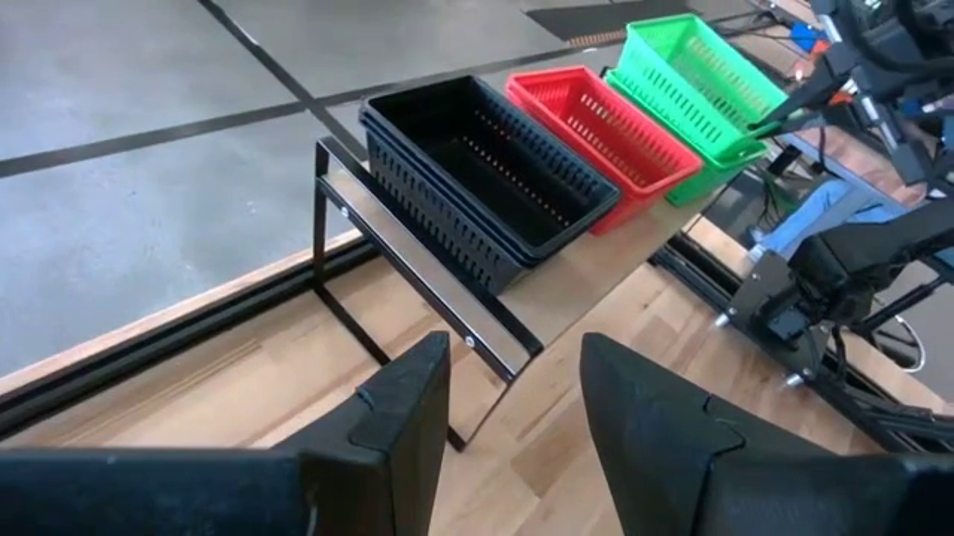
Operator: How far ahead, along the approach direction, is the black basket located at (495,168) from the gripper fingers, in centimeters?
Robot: I'd say 28.9 centimeters.
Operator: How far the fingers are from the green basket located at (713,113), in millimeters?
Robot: roughly 439 millimeters
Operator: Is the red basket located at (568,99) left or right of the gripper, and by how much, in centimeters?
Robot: About 7.5 centimeters to the right.
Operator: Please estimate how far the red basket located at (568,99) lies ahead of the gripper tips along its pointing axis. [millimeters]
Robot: Close to 405 millimeters.
